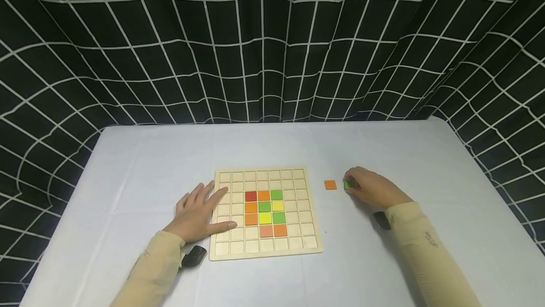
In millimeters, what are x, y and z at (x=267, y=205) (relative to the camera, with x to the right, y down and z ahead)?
(-11, 127, 526)

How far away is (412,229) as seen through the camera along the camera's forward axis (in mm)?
399

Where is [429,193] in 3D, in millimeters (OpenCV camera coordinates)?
(382, 108, 567)

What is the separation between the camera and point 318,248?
1.565 feet

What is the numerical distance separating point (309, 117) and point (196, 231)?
1.484 feet

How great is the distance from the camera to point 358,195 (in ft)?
1.66

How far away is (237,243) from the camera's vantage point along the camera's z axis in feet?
1.57

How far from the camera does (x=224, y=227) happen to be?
0.48 m

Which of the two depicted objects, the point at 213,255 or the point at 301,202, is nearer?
the point at 213,255

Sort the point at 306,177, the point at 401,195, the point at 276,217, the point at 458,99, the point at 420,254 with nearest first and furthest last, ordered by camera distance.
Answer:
the point at 420,254, the point at 401,195, the point at 276,217, the point at 306,177, the point at 458,99

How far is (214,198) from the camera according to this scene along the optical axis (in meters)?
0.53

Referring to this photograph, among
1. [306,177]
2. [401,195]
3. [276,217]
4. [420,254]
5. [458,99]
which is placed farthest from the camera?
[458,99]

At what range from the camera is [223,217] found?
20.01 inches

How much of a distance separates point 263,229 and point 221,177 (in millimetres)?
167

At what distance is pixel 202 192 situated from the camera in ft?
1.75

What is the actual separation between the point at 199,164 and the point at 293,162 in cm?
23.2

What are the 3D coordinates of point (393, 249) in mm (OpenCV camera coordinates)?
(246, 216, 475)

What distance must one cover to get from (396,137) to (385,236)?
32.5 cm

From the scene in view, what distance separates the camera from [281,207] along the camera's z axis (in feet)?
1.72

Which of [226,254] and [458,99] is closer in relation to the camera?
[226,254]

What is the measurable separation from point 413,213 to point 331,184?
193 mm

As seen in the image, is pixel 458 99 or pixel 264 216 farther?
pixel 458 99

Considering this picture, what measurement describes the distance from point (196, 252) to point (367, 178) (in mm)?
369
